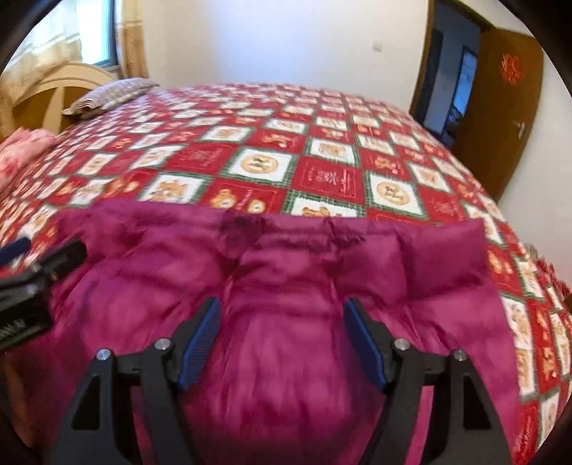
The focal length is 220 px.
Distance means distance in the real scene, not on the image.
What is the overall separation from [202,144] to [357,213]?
27.3 centimetres

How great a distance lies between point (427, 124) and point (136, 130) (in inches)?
168.70

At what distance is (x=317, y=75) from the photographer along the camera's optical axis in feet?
4.89

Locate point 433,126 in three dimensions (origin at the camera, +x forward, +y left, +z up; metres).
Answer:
(2.817, -2.804, 2.146)

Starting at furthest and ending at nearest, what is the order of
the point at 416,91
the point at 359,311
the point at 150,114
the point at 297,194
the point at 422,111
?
1. the point at 422,111
2. the point at 416,91
3. the point at 150,114
4. the point at 297,194
5. the point at 359,311

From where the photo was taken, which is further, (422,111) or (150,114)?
(422,111)

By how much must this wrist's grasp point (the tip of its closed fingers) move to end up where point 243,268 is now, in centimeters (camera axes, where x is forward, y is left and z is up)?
(0.6, 2.4, 2.1)

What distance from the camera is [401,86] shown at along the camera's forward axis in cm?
139.4

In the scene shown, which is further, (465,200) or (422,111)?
(422,111)

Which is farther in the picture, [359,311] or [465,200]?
[465,200]

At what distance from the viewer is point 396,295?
4.94 inches

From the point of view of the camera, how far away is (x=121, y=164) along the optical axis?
12.24 inches

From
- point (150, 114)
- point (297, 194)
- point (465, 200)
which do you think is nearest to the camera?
point (297, 194)

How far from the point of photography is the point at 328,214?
232mm

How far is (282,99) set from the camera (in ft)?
2.07

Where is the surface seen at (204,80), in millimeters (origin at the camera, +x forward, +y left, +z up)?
(1562, 710, 1556)

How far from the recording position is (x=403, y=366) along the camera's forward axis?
0.189ft

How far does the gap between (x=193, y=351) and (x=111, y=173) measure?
1.261 ft

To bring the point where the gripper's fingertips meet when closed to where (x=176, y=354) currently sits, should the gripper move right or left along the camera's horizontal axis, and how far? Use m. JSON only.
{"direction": "left", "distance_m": 0.039}

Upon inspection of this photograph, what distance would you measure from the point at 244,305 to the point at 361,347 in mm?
69

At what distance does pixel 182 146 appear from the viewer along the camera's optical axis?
32.9 cm

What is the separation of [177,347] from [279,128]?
42.1cm

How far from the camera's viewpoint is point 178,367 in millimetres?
62

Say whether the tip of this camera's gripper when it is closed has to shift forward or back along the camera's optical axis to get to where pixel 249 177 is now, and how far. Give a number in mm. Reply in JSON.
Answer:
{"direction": "forward", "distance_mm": 140}

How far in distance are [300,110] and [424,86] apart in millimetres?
3688

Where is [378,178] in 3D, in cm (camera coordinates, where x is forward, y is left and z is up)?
(29.4, -14.9, 9.8)

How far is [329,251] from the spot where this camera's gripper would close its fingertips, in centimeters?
4.6
